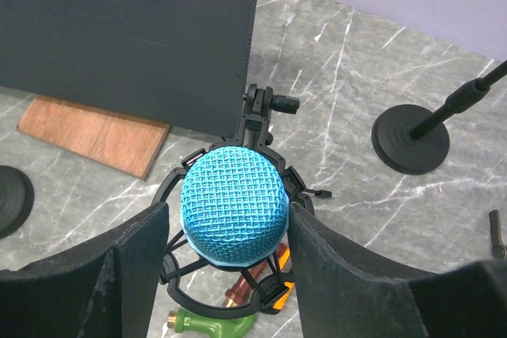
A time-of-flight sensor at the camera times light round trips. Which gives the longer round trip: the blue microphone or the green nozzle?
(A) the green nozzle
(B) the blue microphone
(A)
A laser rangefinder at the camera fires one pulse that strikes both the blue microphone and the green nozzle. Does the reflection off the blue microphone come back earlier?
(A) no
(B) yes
(B)
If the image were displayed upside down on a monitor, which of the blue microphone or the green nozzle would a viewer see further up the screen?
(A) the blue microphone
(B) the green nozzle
(B)
